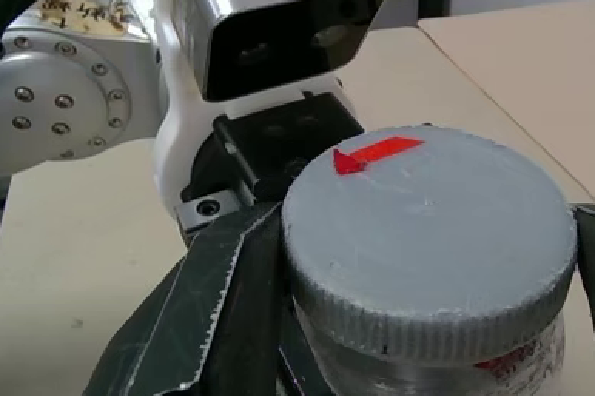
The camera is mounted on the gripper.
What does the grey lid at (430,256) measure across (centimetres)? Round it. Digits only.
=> 4
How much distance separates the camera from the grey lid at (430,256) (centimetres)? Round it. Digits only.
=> 9
